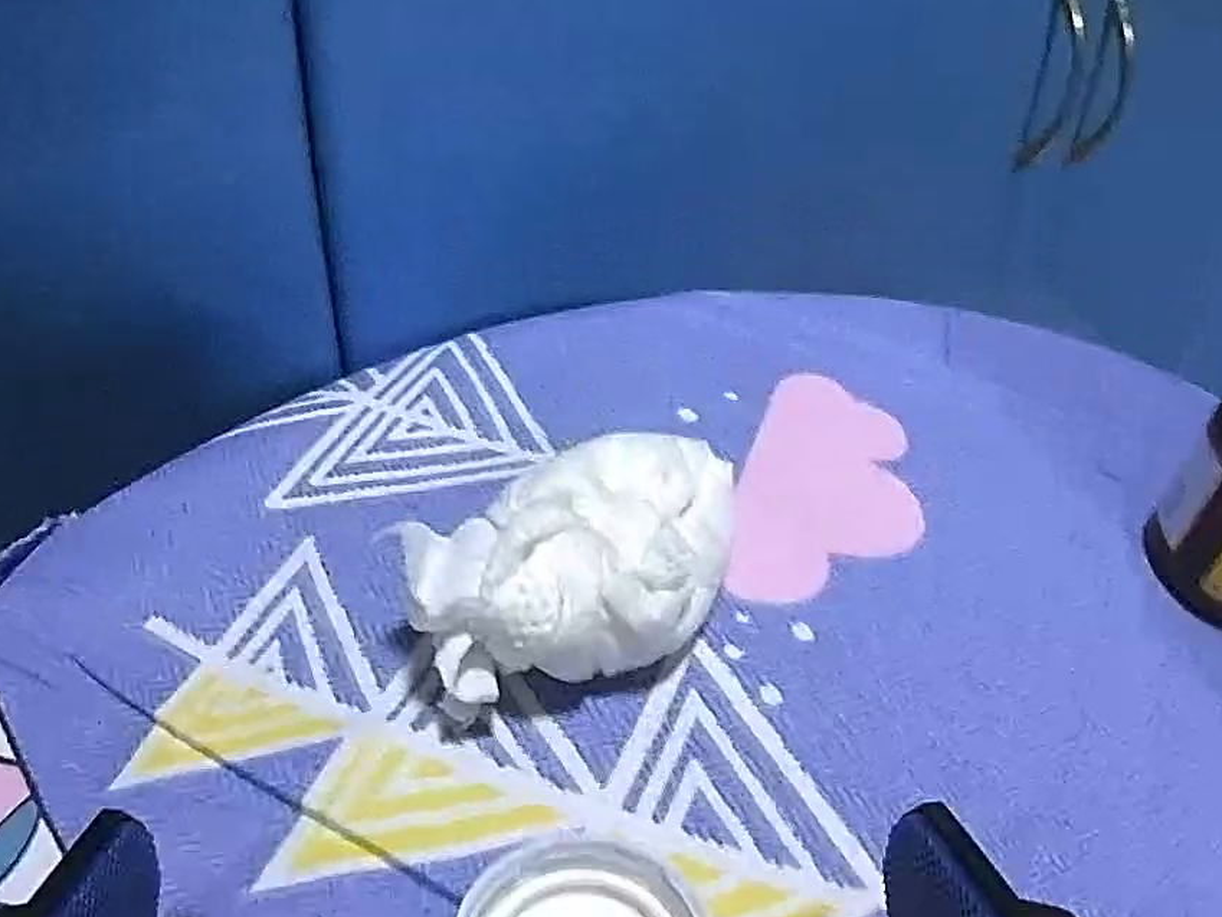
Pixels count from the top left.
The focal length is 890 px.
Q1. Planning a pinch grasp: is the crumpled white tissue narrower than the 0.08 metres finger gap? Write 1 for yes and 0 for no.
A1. 1

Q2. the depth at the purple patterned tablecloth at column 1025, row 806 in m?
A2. The range from the camera to the purple patterned tablecloth is 0.149 metres.

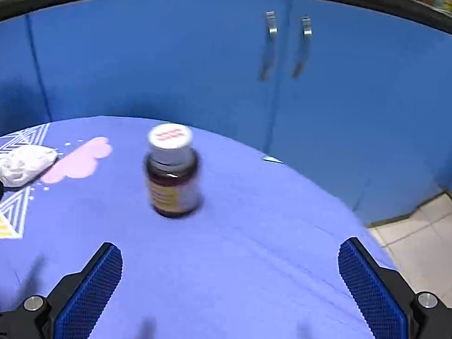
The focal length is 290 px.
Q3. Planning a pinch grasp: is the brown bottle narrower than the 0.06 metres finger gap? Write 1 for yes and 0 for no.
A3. 1

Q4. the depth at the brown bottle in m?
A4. The range from the camera to the brown bottle is 0.204 metres.

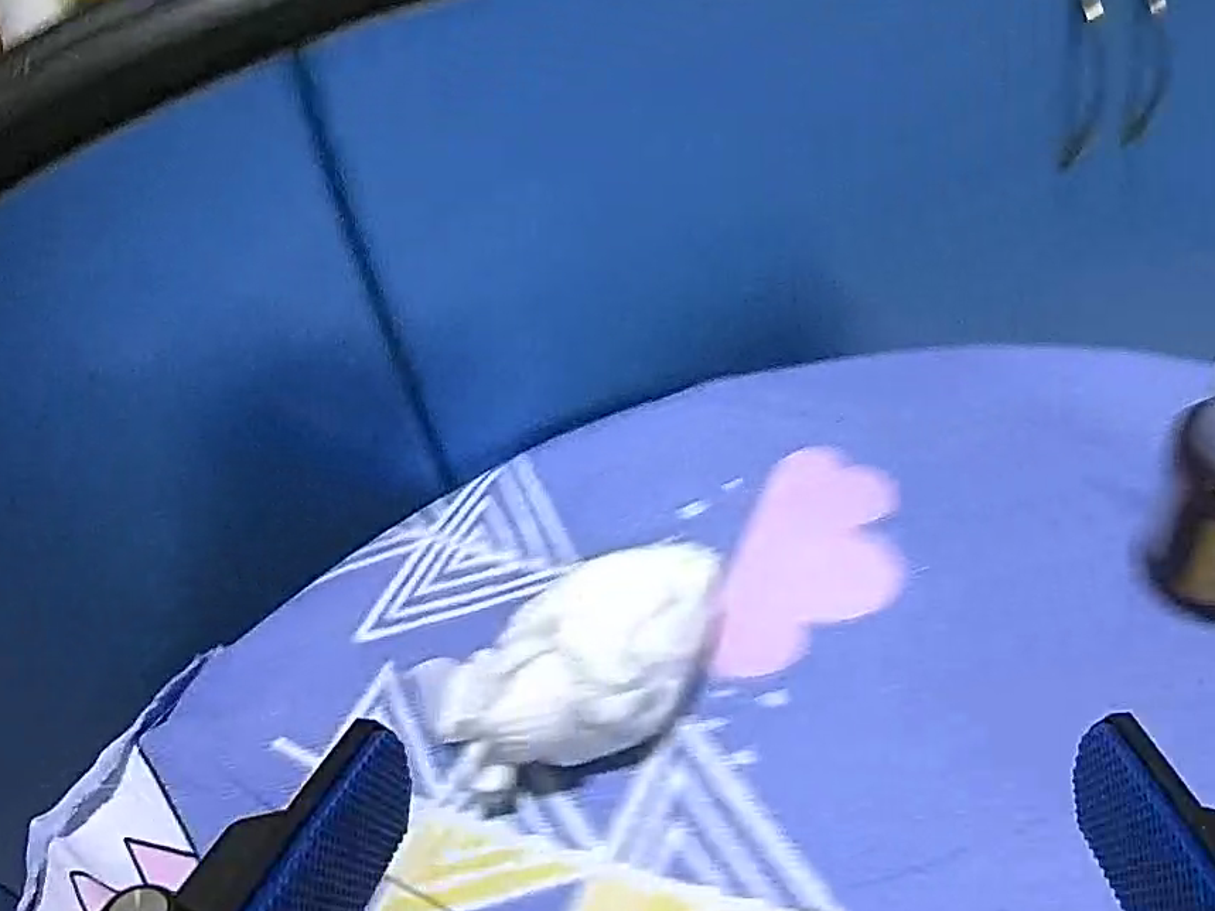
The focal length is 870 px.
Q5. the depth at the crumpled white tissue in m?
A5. The range from the camera to the crumpled white tissue is 0.191 metres.

